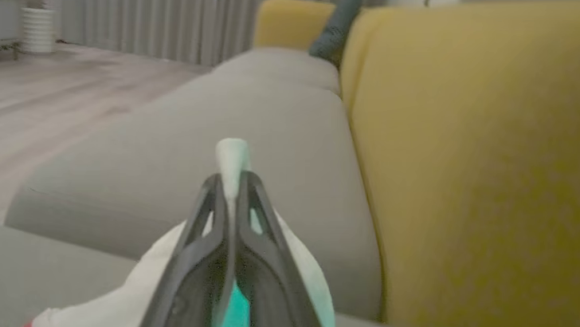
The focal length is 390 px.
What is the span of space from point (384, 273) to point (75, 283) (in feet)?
1.363

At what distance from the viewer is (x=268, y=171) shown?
2.194 ft

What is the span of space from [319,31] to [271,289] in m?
2.656

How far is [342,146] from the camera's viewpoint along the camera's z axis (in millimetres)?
911

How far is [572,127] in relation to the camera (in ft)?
1.251

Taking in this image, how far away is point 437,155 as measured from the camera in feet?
1.630

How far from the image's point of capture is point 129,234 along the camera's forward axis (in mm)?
514

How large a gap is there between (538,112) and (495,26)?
0.142m

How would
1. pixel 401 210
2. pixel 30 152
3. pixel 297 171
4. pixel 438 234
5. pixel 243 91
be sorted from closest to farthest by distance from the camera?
pixel 438 234 < pixel 401 210 < pixel 297 171 < pixel 243 91 < pixel 30 152

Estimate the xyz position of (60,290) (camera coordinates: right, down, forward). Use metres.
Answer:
(-0.194, 0.109, 0.310)

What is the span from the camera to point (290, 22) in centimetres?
262.2

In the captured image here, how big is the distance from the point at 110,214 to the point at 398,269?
0.395 meters

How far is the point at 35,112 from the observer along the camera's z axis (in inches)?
68.48

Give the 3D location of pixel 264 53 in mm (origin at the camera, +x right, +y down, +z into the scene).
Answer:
(-149, -630, 2234)

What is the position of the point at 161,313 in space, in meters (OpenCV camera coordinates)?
(-0.021, 0.025, 0.062)

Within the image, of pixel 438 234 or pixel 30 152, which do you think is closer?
pixel 438 234

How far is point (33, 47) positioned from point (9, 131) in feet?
6.398

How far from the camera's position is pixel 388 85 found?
88.5 centimetres

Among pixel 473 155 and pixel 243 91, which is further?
pixel 243 91

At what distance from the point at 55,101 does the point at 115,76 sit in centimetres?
80.3

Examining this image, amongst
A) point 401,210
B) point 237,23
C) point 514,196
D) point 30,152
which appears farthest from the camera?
point 237,23

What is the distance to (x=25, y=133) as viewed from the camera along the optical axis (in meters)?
1.487

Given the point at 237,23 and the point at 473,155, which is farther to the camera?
the point at 237,23
